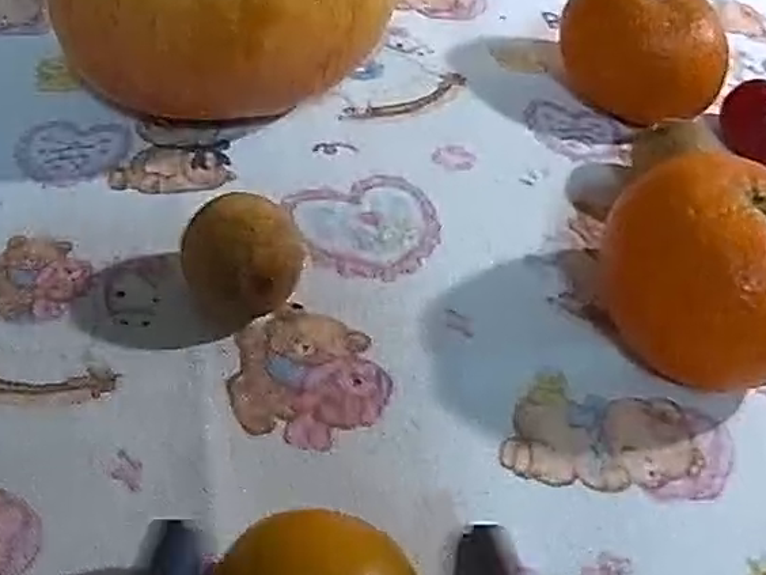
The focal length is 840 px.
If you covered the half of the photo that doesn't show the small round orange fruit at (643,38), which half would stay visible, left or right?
Right
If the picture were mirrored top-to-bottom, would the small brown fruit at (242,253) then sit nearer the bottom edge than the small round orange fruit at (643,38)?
No
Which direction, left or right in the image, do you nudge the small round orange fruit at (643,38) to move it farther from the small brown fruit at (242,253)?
Right
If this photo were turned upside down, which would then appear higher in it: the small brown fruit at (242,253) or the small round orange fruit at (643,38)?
The small brown fruit
